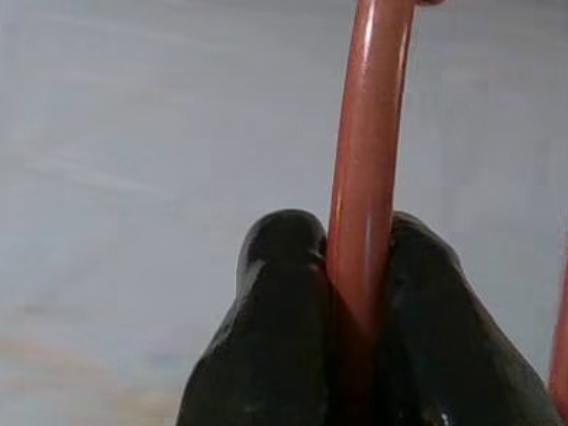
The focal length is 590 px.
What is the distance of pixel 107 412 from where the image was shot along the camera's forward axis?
20.5 centimetres

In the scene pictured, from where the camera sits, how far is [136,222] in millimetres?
296

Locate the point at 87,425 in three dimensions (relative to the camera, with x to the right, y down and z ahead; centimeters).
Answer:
(-6.5, 7.1, 20.0)

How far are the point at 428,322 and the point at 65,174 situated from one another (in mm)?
304

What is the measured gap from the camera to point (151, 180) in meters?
0.331

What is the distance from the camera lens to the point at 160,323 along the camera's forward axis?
0.239 m

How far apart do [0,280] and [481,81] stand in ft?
1.241

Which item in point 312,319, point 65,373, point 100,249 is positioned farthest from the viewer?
point 100,249

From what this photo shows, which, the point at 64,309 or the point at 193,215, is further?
the point at 193,215

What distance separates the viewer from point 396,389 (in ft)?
0.206

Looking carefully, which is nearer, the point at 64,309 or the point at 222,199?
the point at 64,309

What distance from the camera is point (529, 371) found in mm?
65

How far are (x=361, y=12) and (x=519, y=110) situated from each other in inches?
15.08

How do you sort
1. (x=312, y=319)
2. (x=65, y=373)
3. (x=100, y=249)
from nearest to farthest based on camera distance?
1. (x=312, y=319)
2. (x=65, y=373)
3. (x=100, y=249)

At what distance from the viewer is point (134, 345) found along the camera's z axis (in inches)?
9.02

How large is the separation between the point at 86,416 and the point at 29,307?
0.063m

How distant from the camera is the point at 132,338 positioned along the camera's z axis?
232 mm

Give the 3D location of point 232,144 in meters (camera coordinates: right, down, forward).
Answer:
(-0.032, -0.043, 0.370)

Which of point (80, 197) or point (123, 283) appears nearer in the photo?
point (123, 283)

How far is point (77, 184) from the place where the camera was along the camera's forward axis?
325 mm

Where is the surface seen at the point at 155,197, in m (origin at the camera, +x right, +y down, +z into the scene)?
(-0.067, -0.008, 0.315)

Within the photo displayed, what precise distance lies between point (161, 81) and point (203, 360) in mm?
413
